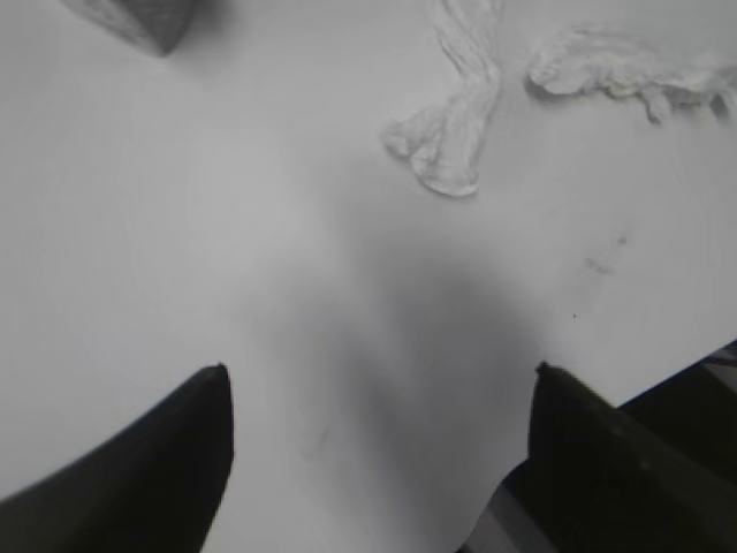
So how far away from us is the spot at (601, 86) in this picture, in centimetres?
Its depth is about 28 cm.
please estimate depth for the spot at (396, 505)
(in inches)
About 11 in from the camera.
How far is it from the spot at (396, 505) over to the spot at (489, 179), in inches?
Approximately 7 in.
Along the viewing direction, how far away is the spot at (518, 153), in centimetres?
The spot at (518, 153) sits about 28 cm away.
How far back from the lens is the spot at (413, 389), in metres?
Roughly 0.28 m from the viewpoint.
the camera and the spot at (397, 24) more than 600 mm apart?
no
